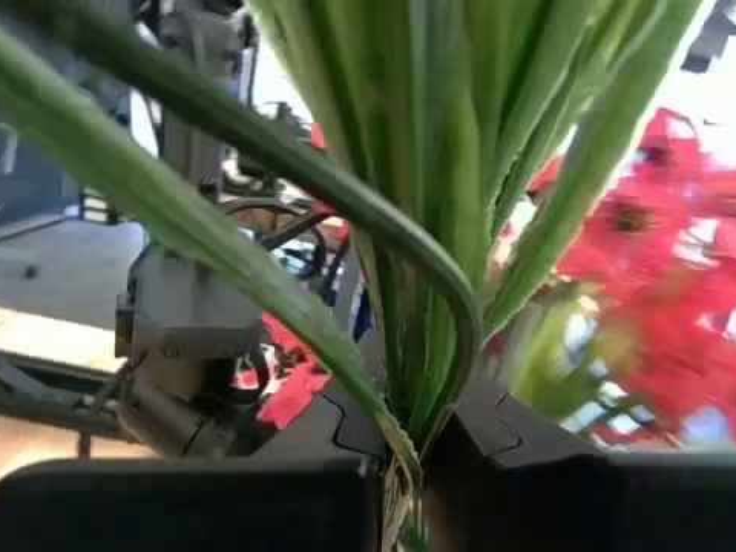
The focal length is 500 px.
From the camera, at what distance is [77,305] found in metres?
2.385

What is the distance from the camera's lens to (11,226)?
2934 millimetres

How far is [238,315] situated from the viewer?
9.47 inches

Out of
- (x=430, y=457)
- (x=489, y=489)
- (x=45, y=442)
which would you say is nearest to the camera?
(x=489, y=489)

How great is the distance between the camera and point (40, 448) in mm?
424

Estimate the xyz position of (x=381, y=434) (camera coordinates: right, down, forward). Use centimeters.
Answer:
(0.2, 2.1, 6.6)

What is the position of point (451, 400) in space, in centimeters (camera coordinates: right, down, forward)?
(1.2, 1.8, 7.4)

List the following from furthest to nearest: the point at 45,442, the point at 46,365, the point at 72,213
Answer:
1. the point at 72,213
2. the point at 46,365
3. the point at 45,442

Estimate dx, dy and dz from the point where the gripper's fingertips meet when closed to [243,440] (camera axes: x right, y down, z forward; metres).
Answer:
(-0.074, 0.069, 0.152)

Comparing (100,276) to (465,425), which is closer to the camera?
(465,425)

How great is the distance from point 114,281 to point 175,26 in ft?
9.032

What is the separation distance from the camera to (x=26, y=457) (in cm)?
41.0

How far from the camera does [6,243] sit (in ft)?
9.484

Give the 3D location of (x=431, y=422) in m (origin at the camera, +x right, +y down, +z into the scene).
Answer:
(0.010, 0.023, 0.079)

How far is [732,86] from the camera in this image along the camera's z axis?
311.4 cm

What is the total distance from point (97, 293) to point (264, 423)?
2.641 meters

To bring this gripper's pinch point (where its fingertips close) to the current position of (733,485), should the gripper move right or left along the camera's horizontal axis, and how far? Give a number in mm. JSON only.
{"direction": "right", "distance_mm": 17}

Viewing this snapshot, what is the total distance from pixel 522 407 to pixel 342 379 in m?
0.026

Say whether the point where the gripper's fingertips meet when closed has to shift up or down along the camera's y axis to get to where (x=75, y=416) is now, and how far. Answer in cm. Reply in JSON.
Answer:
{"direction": "down", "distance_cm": 11.0}

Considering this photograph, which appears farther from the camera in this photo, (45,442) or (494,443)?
(45,442)

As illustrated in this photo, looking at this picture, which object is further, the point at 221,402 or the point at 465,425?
the point at 221,402

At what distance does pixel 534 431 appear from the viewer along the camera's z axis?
0.213ft

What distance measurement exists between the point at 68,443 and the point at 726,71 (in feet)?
12.930

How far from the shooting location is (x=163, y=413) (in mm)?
266

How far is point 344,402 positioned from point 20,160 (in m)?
3.615

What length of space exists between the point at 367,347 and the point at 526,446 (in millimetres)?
40

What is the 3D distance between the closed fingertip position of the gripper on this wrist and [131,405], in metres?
0.223
